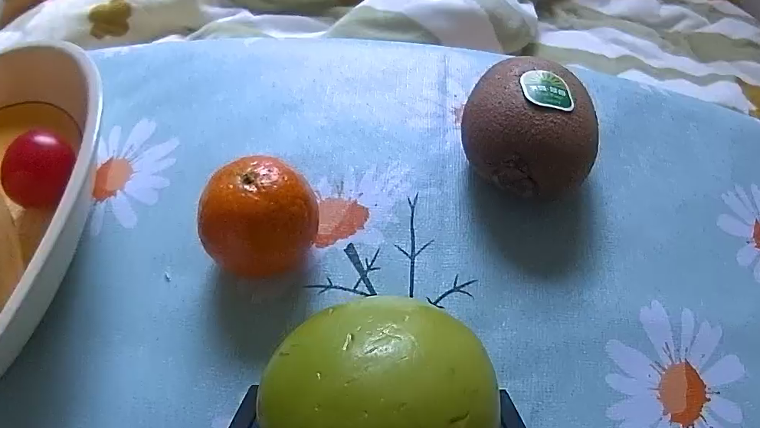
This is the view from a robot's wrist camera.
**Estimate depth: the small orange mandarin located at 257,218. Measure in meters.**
0.127

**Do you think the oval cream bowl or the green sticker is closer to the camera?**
green sticker

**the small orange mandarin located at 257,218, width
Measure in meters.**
0.036

